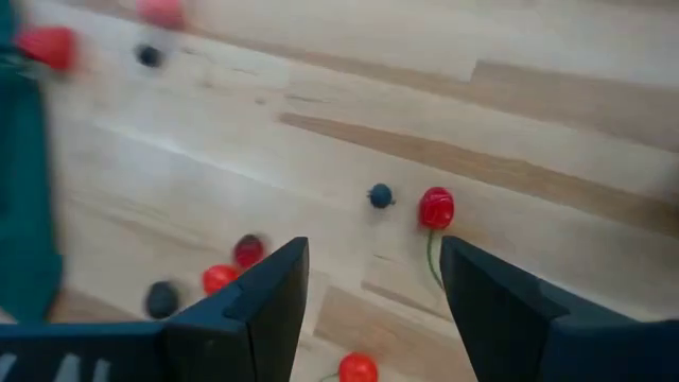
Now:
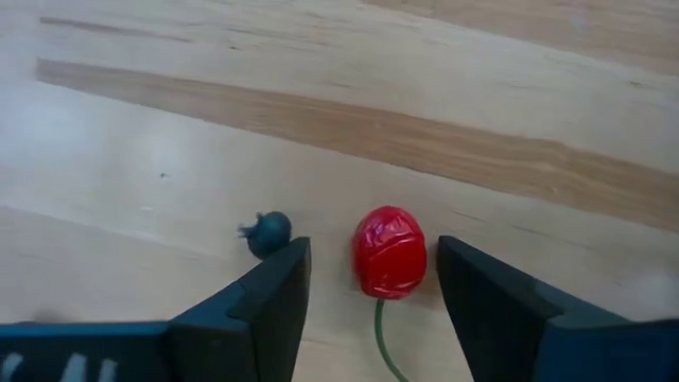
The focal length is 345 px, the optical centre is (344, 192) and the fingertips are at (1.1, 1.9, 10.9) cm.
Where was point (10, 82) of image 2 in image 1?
[267, 122]
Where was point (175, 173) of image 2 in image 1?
[337, 166]
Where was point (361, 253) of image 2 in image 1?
[423, 206]
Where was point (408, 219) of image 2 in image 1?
[447, 193]
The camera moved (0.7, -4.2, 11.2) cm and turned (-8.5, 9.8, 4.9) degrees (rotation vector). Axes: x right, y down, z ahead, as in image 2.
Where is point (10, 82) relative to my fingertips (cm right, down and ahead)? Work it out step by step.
Same point in image 1: (267, 122)
Lens distortion: small
With the camera's turn undone = (267, 122) rotated by (8.5, -9.8, -4.9) degrees = (188, 71)
Disparity in x = 188 − 10 = 178 px
Pixels from centre = 188 − 344 = -156 px
Depth = (focal length × move right − pixels from centre × move ahead) ÷ disparity = (345 × 0.7 − (-156) × 11.2) ÷ 178 = (241.5 − (-1747.2)) ÷ 178 = 1988.7 ÷ 178 = 11.2 cm
Right of the camera ≈ -11.0 cm
Down from the camera ≈ -3.6 cm
From the fingertips = (right, down, depth) − fingertips = (-11.0, -3.6, 11.2) − (1.1, 1.9, 10.9) = (-12.1, -5.5, 0.3) cm
Between the fingers? no
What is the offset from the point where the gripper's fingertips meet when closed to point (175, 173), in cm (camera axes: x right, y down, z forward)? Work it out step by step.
Same point in image 1: (337, 166)
Lens distortion: small
With the camera's turn undone = (337, 166) rotated by (8.5, -9.8, -4.9) degrees = (272, 116)
Disparity in x = 272 − 175 = 97 px
Pixels from centre = 272 − 344 = -72 px
Depth = (focal length × move right − pixels from centre × move ahead) ÷ disparity = (345 × 0.7 − (-72) × 11.2) ÷ 97 = (241.5 − (-806.4)) ÷ 97 = 1047.9 ÷ 97 = 10.8 cm
Right of the camera = (x − centre x) × depth ÷ focal length = (175 − 344) × 10.8 ÷ 345 = -5.3 cm
Down from the camera = (y − centre y) × depth ÷ focal length = (173 − 192) × 10.8 ÷ 345 = -0.6 cm
From the fingertips = (right, down, depth) − fingertips = (-5.3, -0.6, 10.8) − (1.1, 1.9, 10.9) = (-6.4, -2.5, -0.1) cm
Between the fingers? no
